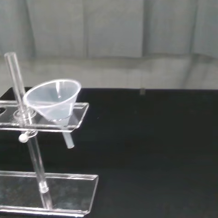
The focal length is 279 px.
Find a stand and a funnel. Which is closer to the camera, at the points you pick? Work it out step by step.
Stand: pixel (37, 191), depth ≈ 55.4 cm
Funnel: pixel (54, 100), depth ≈ 45.0 cm
Depths: 45.0 < 55.4
Answer: funnel
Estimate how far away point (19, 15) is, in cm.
121.5
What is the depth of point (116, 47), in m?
1.236
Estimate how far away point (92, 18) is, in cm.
118.7
